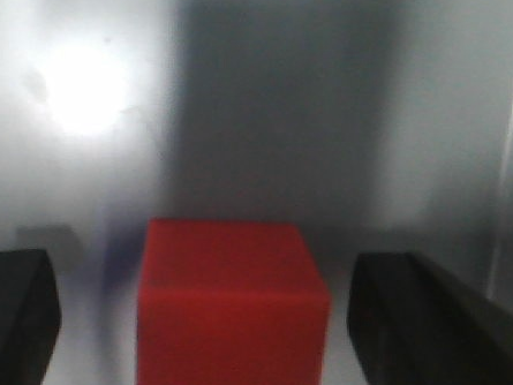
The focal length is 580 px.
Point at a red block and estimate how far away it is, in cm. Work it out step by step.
Pixel: (233, 301)
Endpoints: (138, 327), (324, 333)
Size in pixels = √((324 - 138)² + (333 - 327)²) = 186 px
True size ≈ 3.3 cm
Distance from the camera = focal length × true size / size in pixels = 580 × 3.3 / 186 = 10.3 cm
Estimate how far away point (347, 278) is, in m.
0.139
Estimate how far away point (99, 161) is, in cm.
13.4
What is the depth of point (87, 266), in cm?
14.0
